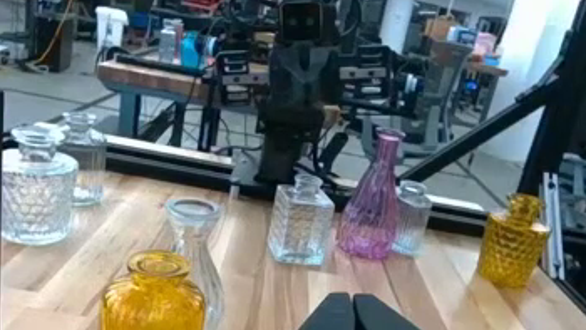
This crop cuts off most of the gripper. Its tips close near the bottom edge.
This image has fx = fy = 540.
lateral delta fingertips to the amber vase at (154, 302)
Answer in meters. -> 0.096 m left
What's the forward offset of the amber vase at (154, 302) from the fingertips along the tool axis in meters? -> 0.172 m
